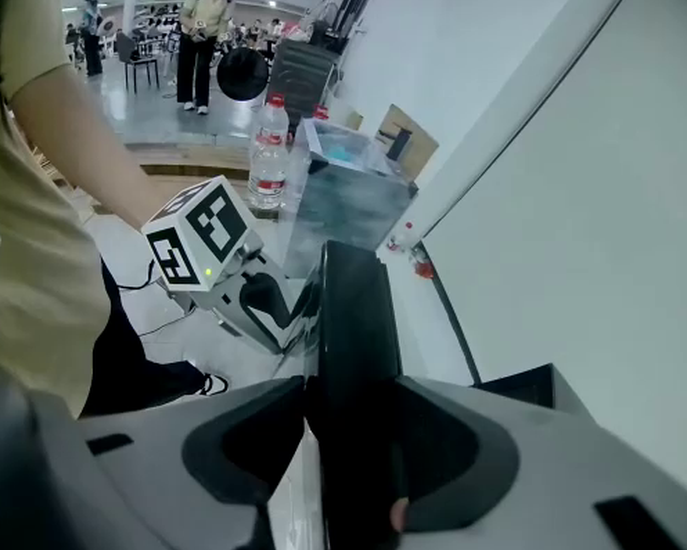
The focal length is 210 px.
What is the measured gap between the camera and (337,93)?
79.29 inches

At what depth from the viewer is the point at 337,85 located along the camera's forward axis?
1967mm

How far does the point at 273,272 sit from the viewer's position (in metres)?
0.26

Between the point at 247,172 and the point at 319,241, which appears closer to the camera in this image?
the point at 319,241

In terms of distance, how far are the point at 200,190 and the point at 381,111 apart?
1.56m

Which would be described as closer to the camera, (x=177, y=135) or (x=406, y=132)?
(x=406, y=132)

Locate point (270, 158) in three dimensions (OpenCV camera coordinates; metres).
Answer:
(-0.447, -0.712, 1.158)

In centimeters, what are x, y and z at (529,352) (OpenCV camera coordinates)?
(73.0, 30.5, 62.8)

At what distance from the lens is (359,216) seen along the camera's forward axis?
988 mm

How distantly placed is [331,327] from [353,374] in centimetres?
2.7

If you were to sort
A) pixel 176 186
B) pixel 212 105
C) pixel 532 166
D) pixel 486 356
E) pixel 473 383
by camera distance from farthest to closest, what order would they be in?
pixel 212 105, pixel 176 186, pixel 473 383, pixel 486 356, pixel 532 166

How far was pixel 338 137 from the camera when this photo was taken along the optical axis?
40.24 inches

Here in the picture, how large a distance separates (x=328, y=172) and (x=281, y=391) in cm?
79.9

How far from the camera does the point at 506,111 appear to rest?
0.58 meters

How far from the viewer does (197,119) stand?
5.120ft

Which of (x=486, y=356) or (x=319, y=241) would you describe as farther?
(x=319, y=241)

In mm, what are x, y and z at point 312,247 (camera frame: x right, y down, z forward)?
(-167, -149, 1114)

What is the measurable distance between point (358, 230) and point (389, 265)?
0.28 m

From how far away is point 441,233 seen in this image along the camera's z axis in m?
1.09

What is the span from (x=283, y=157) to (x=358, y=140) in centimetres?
47.4

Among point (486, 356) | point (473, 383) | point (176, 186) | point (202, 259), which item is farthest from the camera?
point (176, 186)

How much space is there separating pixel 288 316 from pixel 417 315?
925 mm

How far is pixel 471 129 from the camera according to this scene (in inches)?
25.97
